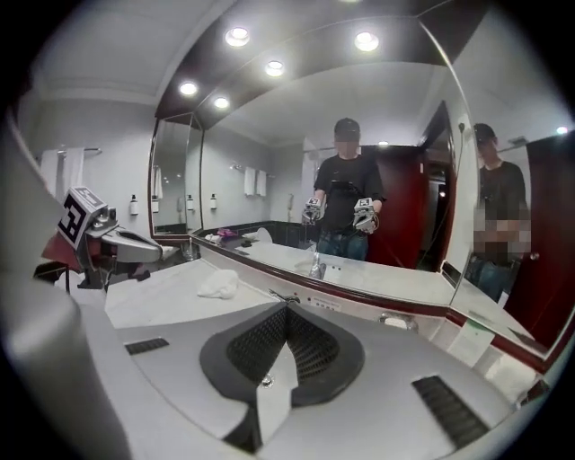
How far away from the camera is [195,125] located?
95.6 cm

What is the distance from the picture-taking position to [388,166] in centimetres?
116.0

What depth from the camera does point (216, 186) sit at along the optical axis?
1352 millimetres

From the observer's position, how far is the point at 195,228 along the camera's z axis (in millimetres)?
1257

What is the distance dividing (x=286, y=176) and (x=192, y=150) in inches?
48.71

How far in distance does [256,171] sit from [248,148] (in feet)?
1.06

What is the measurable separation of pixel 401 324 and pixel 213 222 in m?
1.64

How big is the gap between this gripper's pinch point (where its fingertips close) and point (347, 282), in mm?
592

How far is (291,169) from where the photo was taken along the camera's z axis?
1.85m

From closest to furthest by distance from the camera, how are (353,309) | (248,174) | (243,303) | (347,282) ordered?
(353,309) → (243,303) → (347,282) → (248,174)

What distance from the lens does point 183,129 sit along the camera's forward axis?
105.5cm

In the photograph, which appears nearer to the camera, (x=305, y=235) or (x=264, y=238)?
(x=264, y=238)

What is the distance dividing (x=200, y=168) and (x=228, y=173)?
0.33 m

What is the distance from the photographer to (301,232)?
2025 millimetres

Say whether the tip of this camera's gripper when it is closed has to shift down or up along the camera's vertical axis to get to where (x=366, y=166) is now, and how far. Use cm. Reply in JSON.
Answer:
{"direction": "up", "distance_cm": 51.2}

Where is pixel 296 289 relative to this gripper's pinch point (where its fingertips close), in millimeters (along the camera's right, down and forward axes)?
(34, 138, 328)

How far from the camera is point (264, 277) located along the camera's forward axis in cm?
50.7

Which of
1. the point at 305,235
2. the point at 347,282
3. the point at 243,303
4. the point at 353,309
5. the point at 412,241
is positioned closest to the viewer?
the point at 353,309

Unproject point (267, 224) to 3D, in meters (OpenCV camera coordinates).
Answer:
(-0.335, -0.133, 2.089)

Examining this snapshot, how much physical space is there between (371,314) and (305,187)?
1.86 metres

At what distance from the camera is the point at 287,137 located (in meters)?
1.71

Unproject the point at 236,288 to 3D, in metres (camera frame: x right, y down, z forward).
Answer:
(-0.221, 0.239, 0.533)

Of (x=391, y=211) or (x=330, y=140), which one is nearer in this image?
(x=391, y=211)

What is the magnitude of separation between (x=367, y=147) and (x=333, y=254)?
48.33 inches

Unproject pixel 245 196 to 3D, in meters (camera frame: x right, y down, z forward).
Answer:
(-0.560, -0.473, 1.687)

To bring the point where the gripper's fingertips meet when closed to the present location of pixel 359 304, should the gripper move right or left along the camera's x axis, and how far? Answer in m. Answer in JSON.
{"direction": "right", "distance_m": 0.204}

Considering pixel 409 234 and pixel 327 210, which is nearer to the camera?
pixel 327 210
